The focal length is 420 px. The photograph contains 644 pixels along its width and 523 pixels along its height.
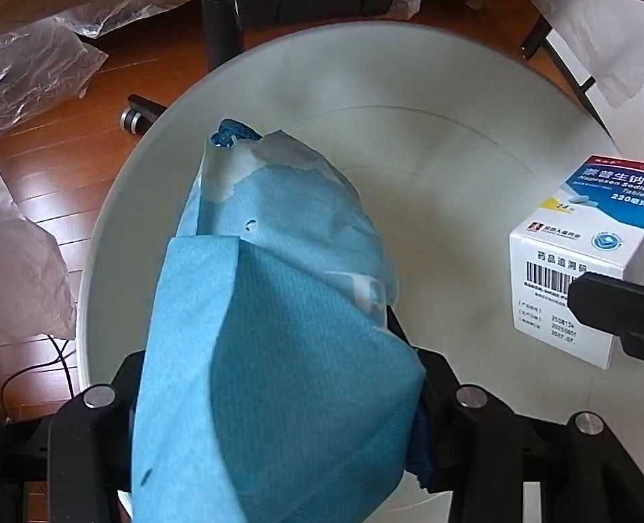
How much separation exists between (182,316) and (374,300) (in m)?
0.041

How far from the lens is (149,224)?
146mm

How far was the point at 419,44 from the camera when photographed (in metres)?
0.179

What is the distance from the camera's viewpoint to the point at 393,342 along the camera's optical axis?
79mm

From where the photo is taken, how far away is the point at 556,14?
0.371 m

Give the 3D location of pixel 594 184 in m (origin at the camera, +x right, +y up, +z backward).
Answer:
(0.107, 0.027, -0.136)

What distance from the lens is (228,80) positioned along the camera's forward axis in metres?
0.154

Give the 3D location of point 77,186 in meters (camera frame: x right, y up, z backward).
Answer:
(-0.585, 0.170, -0.865)

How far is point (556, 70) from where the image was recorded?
1141 mm

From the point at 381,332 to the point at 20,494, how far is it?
0.081 metres

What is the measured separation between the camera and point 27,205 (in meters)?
0.829

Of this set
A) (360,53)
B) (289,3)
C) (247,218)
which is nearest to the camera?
(247,218)

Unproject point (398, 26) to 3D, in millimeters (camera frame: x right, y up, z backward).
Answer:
(38, 108, -171)

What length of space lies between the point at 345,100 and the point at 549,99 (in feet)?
0.365

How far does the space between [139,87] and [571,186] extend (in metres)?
1.070

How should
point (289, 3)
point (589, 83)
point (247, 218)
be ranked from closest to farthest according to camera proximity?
point (247, 218) → point (289, 3) → point (589, 83)

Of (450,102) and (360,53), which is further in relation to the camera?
(450,102)

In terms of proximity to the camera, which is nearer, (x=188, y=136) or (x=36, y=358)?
(x=188, y=136)

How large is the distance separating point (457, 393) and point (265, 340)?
4.3 cm

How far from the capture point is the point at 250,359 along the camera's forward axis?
2.59 inches

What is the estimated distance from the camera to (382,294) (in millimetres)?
94

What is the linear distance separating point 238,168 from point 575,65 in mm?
1392

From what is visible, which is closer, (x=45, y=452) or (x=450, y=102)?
(x=45, y=452)
